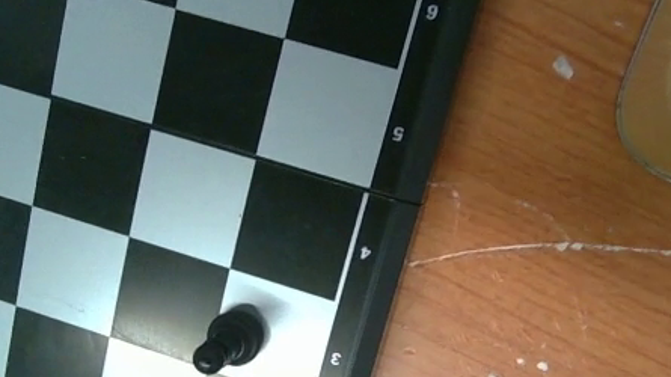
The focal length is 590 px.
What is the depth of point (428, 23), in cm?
15.1
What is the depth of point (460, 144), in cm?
17.0
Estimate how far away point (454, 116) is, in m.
0.17
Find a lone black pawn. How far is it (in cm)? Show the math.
Pixel: (229, 340)
Edge pixels: (211, 322), (249, 361)
Size in the image = √((249 − 211)² + (361 − 322)²) = 54 px
True size ≈ 1.5 cm
Depth = focal length × true size / size in the image = 590 × 1.5 / 54 = 16.4 cm
